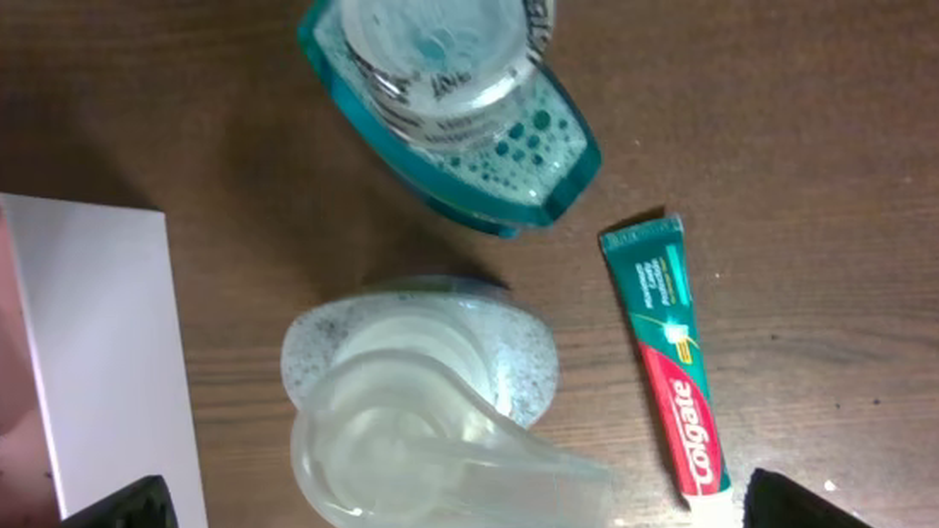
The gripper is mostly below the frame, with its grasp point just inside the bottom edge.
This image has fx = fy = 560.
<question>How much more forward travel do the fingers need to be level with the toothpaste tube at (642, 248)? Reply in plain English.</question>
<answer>161 millimetres more.</answer>
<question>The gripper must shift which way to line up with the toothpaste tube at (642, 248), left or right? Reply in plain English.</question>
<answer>Should be right.</answer>
